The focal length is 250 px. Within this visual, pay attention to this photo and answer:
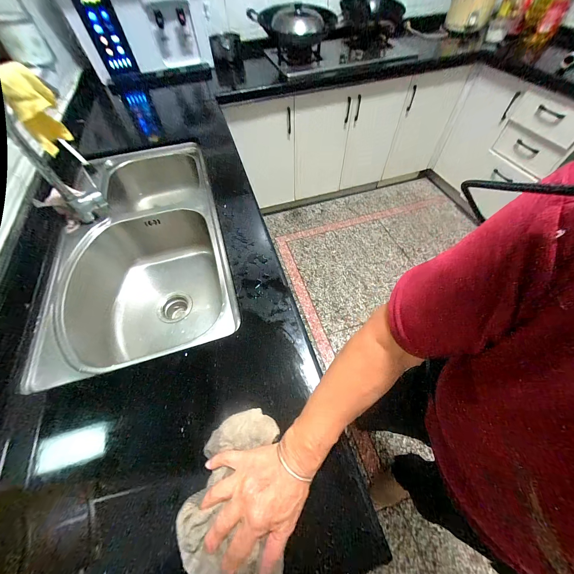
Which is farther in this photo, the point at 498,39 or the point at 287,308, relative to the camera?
the point at 498,39

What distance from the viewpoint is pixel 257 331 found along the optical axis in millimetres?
493

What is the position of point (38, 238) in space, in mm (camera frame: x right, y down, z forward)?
(-637, -126, 630)

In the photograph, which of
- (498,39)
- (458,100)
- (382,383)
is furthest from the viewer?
(458,100)

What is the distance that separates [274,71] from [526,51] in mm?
1402

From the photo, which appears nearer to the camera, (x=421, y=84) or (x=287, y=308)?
(x=287, y=308)

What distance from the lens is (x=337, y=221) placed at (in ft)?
5.740

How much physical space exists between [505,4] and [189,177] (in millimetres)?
1824

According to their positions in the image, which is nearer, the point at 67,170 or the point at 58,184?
the point at 58,184

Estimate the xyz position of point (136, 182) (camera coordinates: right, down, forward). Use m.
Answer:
(-0.561, -0.391, 0.916)

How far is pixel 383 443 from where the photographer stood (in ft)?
3.357

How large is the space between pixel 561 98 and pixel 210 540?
190.3 centimetres

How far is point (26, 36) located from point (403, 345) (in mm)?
1504

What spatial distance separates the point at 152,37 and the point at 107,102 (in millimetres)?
358

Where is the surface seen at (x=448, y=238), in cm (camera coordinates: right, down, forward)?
(104.8, -31.5, 159.3)

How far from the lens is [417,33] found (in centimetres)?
166.1

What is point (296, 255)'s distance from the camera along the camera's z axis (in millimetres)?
1595

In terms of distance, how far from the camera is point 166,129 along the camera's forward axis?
1.434 m

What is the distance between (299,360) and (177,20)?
5.133 ft

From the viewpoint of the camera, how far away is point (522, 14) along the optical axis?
1.239 metres

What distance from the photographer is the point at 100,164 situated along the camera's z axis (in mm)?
842

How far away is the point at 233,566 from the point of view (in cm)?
29.1

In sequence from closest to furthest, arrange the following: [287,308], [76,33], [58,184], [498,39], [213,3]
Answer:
[287,308], [58,184], [76,33], [213,3], [498,39]
